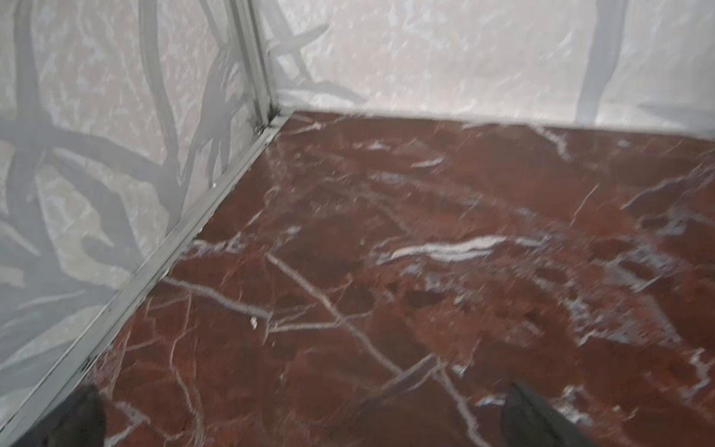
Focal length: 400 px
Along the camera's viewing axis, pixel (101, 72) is 32 cm out.
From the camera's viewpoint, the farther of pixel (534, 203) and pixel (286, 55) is pixel (286, 55).
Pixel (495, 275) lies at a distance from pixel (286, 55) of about 37 cm.
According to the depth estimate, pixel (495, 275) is 31 cm from the camera.
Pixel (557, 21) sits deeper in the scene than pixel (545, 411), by 33 cm.
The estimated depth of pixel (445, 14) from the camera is 44 cm.
